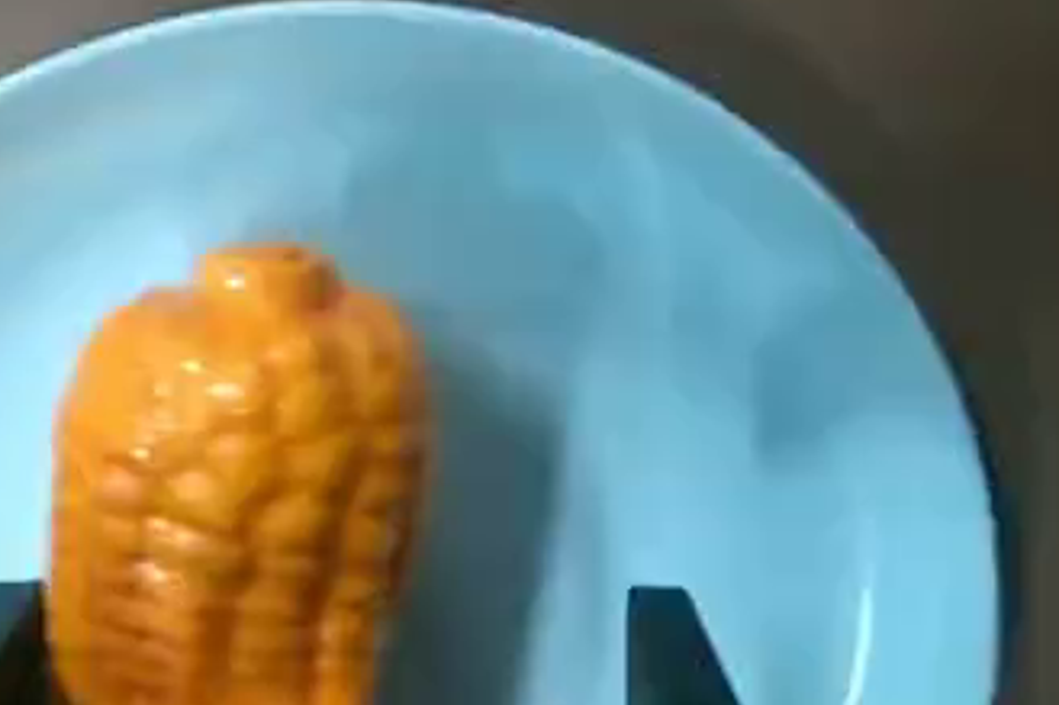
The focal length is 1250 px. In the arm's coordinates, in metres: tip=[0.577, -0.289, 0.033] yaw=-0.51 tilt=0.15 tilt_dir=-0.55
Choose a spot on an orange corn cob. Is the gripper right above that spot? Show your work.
Orange corn cob: at (236, 532)
Where the gripper would land: (347, 619)
Offset right in the image ≈ -0.013 m
Offset up in the image ≈ 0.020 m
Image right, in the arm's axes = (cos(yaw), sin(yaw)) = (cos(-0.51), sin(-0.51)) = (0.873, -0.488)
Image up, in the arm's axes = (-sin(yaw), cos(yaw)) = (0.488, 0.873)
Move = offset right × image right + offset up × image up = -0.013 × (0.873, -0.488) + 0.020 × (0.488, 0.873) = (-0.002, 0.024) m
Target = tip + move = (0.577, -0.289) + (-0.002, 0.024) = (0.575, -0.265) m
Distance to move = √((-0.002)² + 0.024²) = 0.024 m
Lined up (within 0.02 m)? 0.024 ≥ 0.02, so no
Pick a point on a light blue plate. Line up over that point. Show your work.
Light blue plate: at (735, 371)
Where the gripper would land: (347, 619)
Offset right in the image ≈ 0.058 m
Offset up in the image ≈ 0.023 m
Image right, in the arm's axes = (cos(yaw), sin(yaw)) = (cos(-0.51), sin(-0.51)) = (0.873, -0.488)
Image up, in the arm's axes = (-sin(yaw), cos(yaw)) = (0.488, 0.873)
Move = offset right × image right + offset up × image up = 0.058 × (0.873, -0.488) + 0.023 × (0.488, 0.873) = (0.062, -0.008) m
Target = tip + move = (0.577, -0.289) + (0.062, -0.008) = (0.639, -0.297) m
Distance to move = √(0.062² + (-0.008)²) = 0.063 m
Lined up already (within 0.02 m)? 0.063 ≥ 0.02, so no
